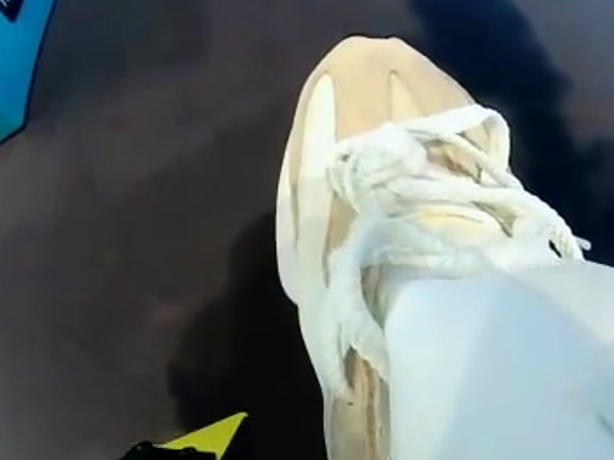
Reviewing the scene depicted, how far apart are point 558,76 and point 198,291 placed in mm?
278

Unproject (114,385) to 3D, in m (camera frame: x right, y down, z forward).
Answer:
(-0.103, 0.079, 0.164)

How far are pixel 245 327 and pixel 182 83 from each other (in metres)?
0.148

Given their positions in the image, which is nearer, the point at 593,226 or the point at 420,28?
the point at 593,226

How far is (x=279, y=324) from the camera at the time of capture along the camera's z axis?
171 millimetres

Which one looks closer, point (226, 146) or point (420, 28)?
point (226, 146)

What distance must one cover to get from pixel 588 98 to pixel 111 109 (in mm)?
329

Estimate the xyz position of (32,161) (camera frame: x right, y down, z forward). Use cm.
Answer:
(-18.4, -5.2, 19.6)

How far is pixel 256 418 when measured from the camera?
16.1cm

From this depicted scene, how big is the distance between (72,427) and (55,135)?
0.182m

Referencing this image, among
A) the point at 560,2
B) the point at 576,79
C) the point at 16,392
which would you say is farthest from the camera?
the point at 560,2

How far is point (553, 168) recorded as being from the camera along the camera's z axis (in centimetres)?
19.0

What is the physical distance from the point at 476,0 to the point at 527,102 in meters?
0.097

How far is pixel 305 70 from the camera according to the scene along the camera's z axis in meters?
0.204

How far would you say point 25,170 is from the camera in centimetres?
19.4

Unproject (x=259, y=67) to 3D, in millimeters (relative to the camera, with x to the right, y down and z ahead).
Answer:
(-29, -98, 205)

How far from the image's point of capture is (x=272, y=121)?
196mm

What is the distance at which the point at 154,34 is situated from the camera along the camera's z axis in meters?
0.216

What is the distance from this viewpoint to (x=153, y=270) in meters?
0.178

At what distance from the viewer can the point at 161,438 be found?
15.8 cm

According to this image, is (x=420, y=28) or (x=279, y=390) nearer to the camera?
(x=279, y=390)

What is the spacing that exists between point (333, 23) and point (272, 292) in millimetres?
172

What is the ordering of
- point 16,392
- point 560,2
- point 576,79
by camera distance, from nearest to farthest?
1. point 16,392
2. point 576,79
3. point 560,2
